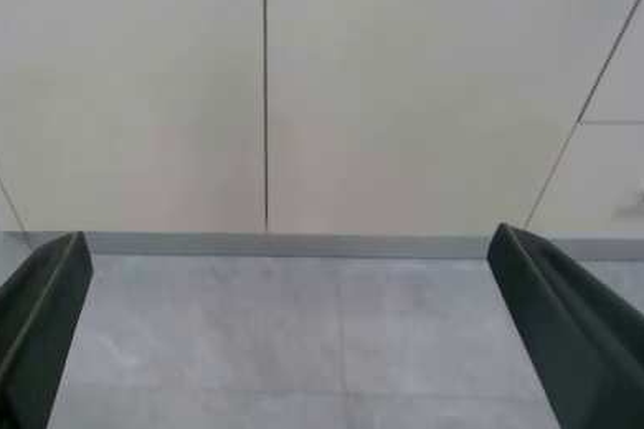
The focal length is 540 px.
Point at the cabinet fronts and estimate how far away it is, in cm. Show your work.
Pixel: (388, 81)
Opposite edges: (268, 101), (583, 101)
Apparent size = 583 − 268 = 315 px
True size ≈ 42.2 cm
Depth = focal length × true size / apparent size = 540 × 42.2 / 315 = 72.3 cm
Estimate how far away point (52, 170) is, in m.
0.83
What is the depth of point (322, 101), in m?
0.72
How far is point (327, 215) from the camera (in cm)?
89.0
